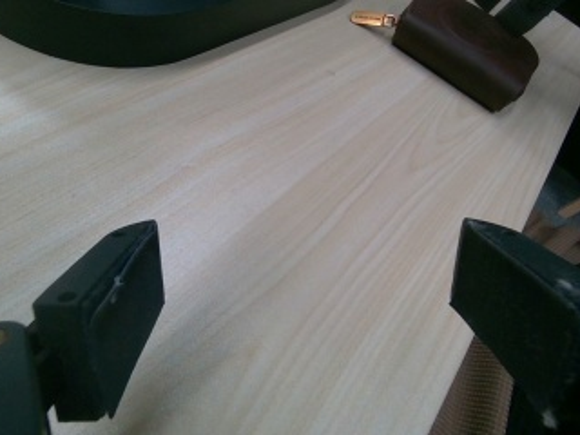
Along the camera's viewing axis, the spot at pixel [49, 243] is 13.6 centimeters out.
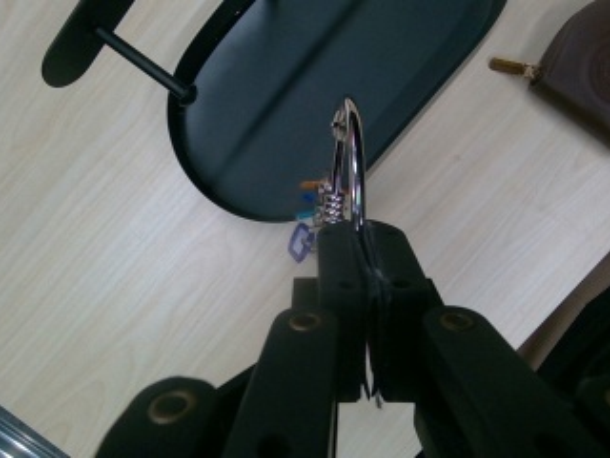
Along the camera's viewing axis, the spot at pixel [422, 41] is 31.5 centimeters out.
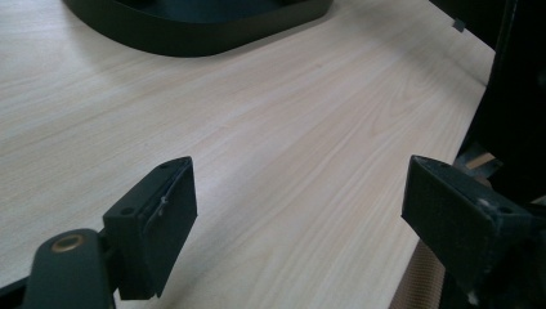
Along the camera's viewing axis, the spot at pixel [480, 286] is 6.5 centimeters out.
